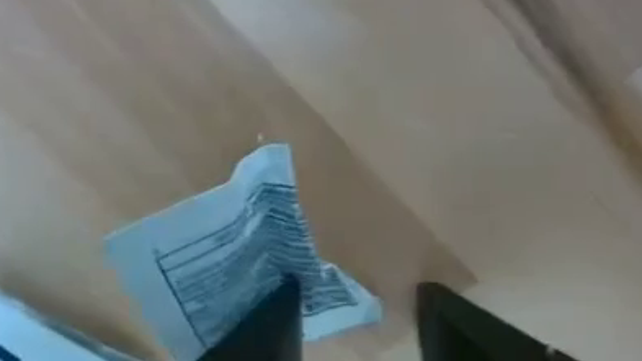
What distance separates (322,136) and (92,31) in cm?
4.6

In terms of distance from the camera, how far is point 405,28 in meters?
0.093

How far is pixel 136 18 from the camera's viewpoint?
0.096m

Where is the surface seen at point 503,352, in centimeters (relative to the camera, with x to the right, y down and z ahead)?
(2.6, 2.4, 7.2)

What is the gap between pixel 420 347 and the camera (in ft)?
0.344

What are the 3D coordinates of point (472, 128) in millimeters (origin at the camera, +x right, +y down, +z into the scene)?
(27, -9, 97)

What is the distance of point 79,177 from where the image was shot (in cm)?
10.6

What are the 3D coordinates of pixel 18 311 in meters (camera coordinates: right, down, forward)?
(-0.063, 0.027, 0.108)

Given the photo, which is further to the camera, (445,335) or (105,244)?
(105,244)

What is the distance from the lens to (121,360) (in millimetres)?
115

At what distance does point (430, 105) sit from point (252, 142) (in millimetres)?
33

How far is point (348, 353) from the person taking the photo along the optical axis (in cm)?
11.3

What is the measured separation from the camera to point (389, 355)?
4.41 inches

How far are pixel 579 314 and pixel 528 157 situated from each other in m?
0.035

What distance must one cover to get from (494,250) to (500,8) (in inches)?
1.74

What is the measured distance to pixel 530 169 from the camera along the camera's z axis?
9.8cm

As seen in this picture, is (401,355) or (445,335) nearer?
(445,335)

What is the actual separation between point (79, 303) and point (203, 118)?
0.051 m

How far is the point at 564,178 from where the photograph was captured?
0.320 ft
